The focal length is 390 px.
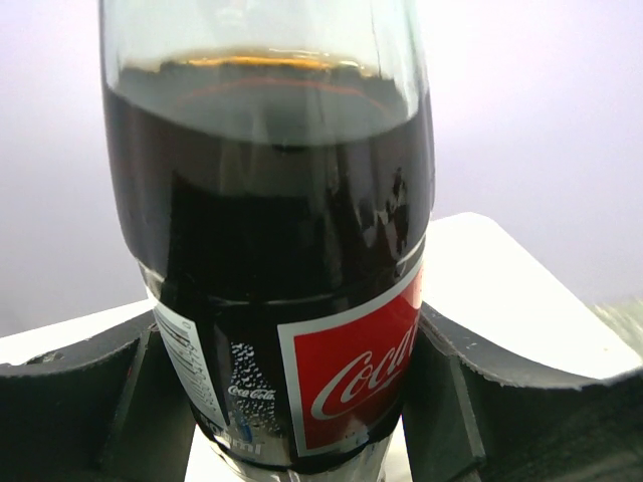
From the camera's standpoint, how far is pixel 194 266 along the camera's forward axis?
0.06 metres

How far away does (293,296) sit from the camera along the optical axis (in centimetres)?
6.0

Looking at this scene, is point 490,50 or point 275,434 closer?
point 275,434

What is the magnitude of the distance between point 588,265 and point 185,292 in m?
0.79

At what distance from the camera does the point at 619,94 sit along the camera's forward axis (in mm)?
467

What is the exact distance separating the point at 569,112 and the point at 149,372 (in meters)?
0.55

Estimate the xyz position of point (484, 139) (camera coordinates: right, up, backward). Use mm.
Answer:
(200, 127, -475)

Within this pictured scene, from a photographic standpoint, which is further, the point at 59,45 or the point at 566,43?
the point at 566,43

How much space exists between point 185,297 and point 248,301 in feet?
0.04

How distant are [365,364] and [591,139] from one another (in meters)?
0.57

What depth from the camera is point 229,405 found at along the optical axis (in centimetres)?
7.5

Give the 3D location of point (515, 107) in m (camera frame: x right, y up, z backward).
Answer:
(0.229, 0.159, -0.456)

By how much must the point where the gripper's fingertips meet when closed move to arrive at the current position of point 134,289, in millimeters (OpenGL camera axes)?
(-248, -45, -386)

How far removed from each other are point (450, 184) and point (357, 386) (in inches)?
18.78

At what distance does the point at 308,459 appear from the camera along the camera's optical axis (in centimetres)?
8.7

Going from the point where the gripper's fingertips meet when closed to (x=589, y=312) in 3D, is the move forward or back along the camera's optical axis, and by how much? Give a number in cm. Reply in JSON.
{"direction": "forward", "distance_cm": 18.7}

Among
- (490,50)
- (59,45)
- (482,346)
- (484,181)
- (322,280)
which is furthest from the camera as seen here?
(484,181)

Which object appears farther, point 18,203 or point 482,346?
point 18,203

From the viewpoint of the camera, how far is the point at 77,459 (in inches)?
2.62

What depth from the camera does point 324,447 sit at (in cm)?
8.4

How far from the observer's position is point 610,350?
0.31m

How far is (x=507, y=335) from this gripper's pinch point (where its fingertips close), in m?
0.24

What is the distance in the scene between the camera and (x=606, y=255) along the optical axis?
2.200ft

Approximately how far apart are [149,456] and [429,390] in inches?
2.59

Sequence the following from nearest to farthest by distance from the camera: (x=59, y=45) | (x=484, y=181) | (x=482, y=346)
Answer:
(x=482, y=346) → (x=59, y=45) → (x=484, y=181)

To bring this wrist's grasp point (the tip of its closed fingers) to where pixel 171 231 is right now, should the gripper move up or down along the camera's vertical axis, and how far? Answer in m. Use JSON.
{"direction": "up", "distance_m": 0.020}

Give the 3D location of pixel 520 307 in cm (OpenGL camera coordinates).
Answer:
(17.4, -5.6, -33.9)
